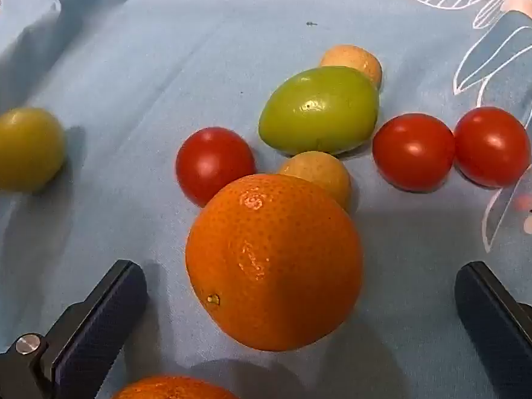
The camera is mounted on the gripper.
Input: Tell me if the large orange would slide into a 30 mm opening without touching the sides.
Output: no
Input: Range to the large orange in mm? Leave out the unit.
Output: 78
